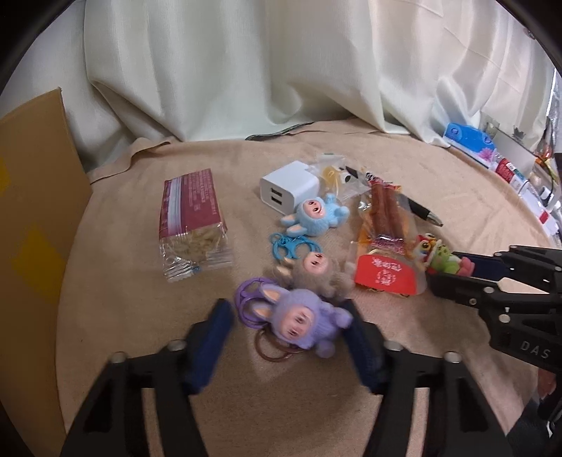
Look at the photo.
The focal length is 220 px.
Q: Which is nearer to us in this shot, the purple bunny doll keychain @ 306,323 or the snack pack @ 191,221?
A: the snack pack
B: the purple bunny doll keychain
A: B
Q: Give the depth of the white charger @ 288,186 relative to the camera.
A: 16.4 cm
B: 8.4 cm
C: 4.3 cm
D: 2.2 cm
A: A
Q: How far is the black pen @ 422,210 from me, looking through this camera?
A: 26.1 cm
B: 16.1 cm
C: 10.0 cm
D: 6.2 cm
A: B
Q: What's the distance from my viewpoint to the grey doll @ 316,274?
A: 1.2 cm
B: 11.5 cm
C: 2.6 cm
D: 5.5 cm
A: B
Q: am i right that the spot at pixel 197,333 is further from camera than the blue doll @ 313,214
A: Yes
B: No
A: B
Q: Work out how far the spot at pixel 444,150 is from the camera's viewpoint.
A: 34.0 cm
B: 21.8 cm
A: A
